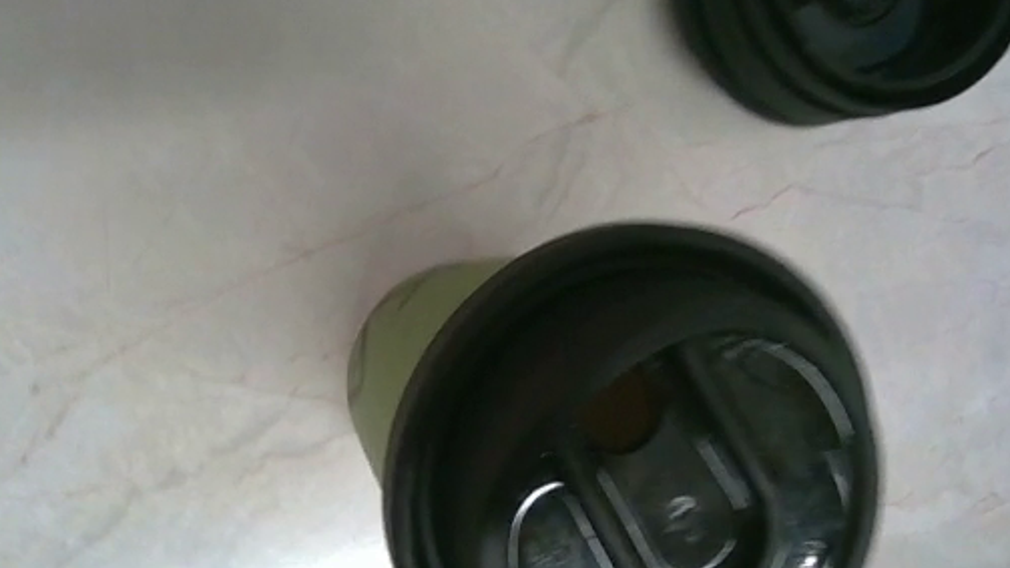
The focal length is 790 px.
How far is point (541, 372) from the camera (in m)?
0.11
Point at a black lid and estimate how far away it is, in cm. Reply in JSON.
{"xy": [631, 456], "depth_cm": 11.9}
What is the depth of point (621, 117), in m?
0.25
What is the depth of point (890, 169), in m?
0.29
